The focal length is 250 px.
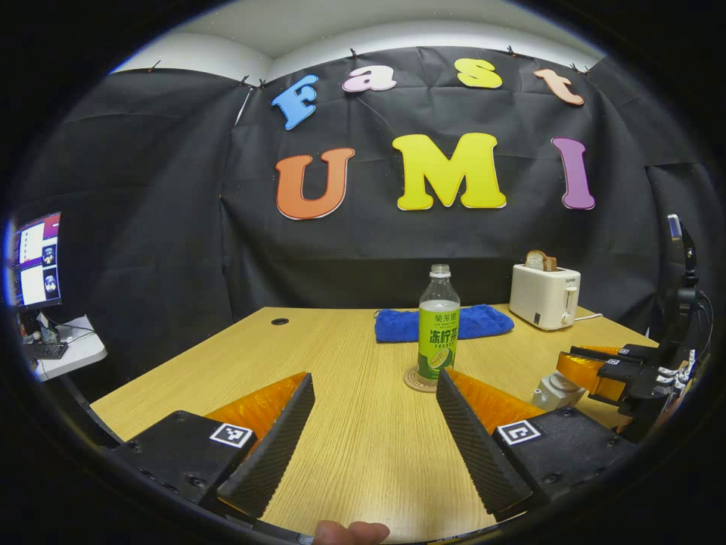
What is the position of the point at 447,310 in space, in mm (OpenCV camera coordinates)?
(111, 57, 301)

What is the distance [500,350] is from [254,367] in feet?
1.568

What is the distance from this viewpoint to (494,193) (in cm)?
62.7

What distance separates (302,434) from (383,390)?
14.4cm

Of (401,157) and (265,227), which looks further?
(265,227)

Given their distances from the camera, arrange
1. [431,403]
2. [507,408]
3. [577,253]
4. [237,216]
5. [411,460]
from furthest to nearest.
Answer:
[237,216], [577,253], [431,403], [411,460], [507,408]

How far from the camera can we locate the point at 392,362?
0.411 m

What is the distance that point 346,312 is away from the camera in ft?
2.312

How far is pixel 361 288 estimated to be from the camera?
0.746 metres

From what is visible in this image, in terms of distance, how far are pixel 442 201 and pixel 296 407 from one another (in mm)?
701

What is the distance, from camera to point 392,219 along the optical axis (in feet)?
2.299

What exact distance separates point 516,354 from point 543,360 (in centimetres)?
6.0

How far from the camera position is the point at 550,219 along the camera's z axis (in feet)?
1.939

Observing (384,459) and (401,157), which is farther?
(401,157)

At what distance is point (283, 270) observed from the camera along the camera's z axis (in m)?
0.778

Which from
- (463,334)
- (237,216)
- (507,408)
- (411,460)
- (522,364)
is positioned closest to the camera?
(507,408)

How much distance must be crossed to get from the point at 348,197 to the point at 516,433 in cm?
74.9

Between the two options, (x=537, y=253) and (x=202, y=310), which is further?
(x=202, y=310)

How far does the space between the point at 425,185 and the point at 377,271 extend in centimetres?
33.0

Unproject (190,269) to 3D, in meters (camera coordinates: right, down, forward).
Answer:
(-0.602, -0.018, 0.686)

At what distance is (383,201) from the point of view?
0.701 m

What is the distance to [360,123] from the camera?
69.9 cm

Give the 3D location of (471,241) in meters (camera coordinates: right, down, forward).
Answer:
(0.321, -0.105, 0.662)
